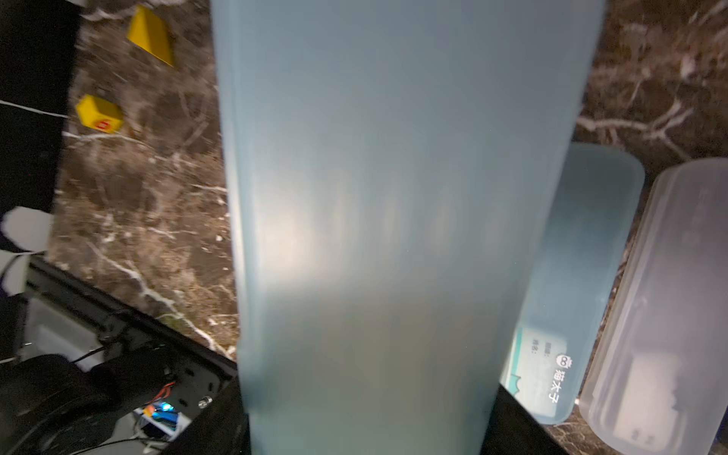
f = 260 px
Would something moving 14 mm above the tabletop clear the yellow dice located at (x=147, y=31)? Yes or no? No
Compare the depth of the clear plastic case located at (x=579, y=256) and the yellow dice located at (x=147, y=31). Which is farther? The yellow dice
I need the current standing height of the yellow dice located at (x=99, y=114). 30 mm
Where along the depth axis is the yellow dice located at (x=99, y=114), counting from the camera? 337 mm
